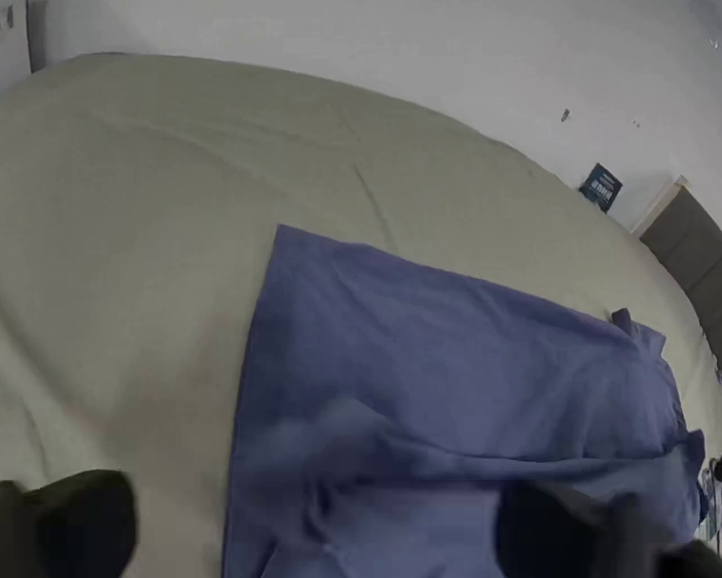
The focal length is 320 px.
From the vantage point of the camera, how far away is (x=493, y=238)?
0.369m

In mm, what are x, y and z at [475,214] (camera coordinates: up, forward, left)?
(97, 393, -147)

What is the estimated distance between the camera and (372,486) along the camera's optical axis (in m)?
0.142

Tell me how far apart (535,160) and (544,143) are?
67 millimetres

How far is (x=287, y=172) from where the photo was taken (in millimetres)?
305

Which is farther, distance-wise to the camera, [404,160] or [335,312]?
[404,160]

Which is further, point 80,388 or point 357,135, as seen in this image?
point 357,135

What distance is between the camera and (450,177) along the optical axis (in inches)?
17.53

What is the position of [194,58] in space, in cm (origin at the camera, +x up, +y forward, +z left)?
(60.0, 60.0, 38.8)

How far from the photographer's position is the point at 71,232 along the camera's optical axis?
176 mm

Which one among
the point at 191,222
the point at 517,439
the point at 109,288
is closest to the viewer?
the point at 109,288

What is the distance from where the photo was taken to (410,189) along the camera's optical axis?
366 millimetres

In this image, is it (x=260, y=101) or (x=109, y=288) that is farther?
(x=260, y=101)

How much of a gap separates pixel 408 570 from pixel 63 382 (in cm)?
21.1

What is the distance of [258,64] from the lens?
0.694 m

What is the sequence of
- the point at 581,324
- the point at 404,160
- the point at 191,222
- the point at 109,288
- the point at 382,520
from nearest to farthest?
the point at 382,520
the point at 109,288
the point at 191,222
the point at 581,324
the point at 404,160

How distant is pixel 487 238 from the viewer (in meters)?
0.361

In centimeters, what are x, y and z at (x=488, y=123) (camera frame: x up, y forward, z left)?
(48.8, 82.5, -38.1)

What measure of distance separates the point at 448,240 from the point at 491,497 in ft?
0.786

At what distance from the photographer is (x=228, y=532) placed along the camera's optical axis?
108 mm

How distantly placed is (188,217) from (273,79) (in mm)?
514

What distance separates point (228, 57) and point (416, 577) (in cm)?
102.3

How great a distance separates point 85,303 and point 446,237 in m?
0.318
